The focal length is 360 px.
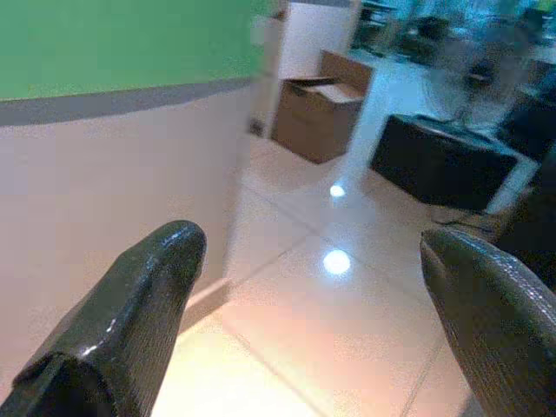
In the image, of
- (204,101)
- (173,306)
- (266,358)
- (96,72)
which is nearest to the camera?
(173,306)

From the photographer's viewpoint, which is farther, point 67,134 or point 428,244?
point 67,134

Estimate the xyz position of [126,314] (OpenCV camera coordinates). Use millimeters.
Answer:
(-27, 19, 62)

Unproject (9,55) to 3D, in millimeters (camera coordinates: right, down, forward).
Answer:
(-265, -151, 340)

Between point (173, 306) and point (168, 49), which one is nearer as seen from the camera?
point (173, 306)

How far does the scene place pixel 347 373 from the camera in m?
0.852

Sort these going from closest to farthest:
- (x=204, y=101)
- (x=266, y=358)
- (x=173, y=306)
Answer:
(x=173, y=306) → (x=204, y=101) → (x=266, y=358)

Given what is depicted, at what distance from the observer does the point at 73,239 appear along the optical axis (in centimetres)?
50.6

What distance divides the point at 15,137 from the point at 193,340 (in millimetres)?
613

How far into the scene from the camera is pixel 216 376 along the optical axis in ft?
2.601

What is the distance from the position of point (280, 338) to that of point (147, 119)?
0.629 metres

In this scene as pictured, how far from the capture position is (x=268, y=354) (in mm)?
854

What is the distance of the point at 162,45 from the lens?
0.456 metres

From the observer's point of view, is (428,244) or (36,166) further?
(36,166)

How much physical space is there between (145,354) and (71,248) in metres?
0.526

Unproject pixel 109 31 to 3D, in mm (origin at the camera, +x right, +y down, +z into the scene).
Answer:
(-196, -204, 397)

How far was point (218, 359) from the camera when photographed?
0.821 metres

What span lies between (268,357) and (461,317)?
0.837 m

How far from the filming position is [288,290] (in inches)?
39.75

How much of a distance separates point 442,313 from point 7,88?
439 millimetres

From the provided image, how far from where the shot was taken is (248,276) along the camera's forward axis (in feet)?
3.336

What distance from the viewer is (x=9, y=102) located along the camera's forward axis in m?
0.360

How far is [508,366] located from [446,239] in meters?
0.032
